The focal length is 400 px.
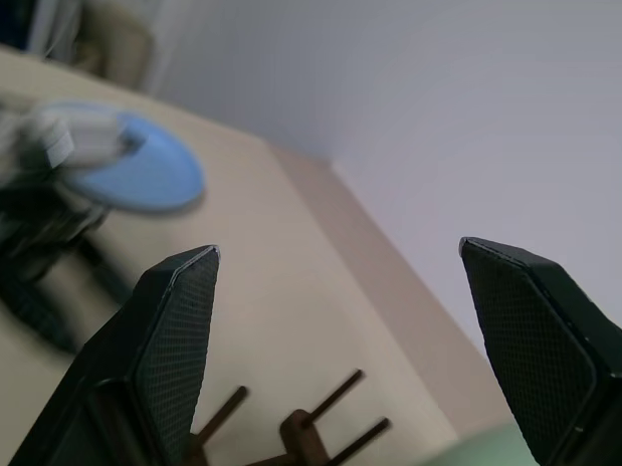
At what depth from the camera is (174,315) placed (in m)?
0.071

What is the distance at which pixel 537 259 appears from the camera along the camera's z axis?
7.8 cm

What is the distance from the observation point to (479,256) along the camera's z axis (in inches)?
3.65

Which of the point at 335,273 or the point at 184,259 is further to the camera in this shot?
the point at 335,273

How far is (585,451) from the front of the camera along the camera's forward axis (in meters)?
0.063

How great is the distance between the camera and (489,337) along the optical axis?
89mm

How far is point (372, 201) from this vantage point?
0.816 meters

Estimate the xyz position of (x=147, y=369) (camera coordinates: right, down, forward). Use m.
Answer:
(-0.025, 0.021, 0.060)

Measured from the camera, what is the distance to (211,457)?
28.2cm

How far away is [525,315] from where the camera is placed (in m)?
0.074

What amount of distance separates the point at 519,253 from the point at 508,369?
0.078ft

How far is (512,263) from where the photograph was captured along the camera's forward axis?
0.257 feet

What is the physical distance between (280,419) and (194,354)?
0.281 m

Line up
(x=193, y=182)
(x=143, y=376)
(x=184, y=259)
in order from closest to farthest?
(x=143, y=376)
(x=184, y=259)
(x=193, y=182)

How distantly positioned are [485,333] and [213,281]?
0.218 feet

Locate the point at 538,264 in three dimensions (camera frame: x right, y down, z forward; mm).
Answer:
(43, 6, 75)

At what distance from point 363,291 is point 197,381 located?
50.8 centimetres

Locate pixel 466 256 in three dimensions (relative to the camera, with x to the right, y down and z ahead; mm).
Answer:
(39, 6, 100)

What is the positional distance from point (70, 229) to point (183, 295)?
184 millimetres

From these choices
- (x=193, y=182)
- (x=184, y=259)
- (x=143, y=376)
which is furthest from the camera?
(x=193, y=182)

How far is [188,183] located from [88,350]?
458 mm

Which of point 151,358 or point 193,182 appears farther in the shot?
point 193,182
